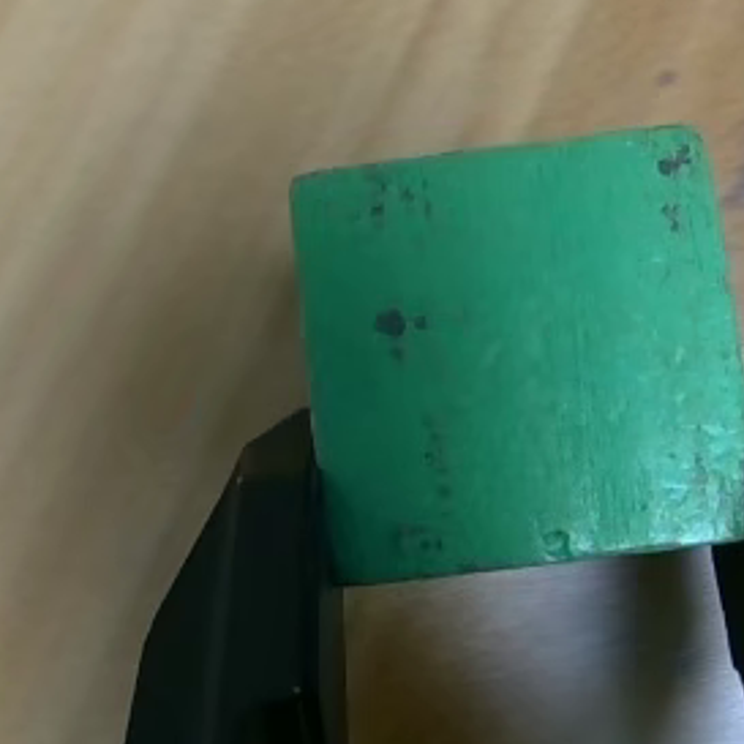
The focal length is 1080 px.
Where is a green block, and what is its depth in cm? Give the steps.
Pixel: (524, 333)
Edge pixels: (313, 384), (737, 328)
Size in pixels = √((737 − 313)² + (384 − 328)²) = 428 px
Physical size ≈ 4.0 cm
Depth = focal length × physical size ÷ size in pixels = 1080 × 4.0 ÷ 428 = 10.1 cm
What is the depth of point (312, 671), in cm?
8.1
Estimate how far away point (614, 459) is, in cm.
10.0
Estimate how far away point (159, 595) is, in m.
0.140
